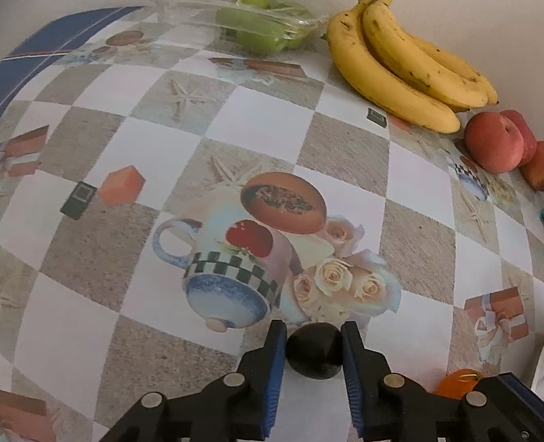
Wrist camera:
lens-to-orange at (459, 382) distance:
110 mm
the point at (240, 158) camera depth:
174 mm
distance the bananas at (408, 63) to the table at (234, 121):
164 mm
greater camera distance (the table at (234, 121), the dark round fruit at (315, 355)):
the table
the bananas at (408, 63) distance from viewpoint:
198 mm
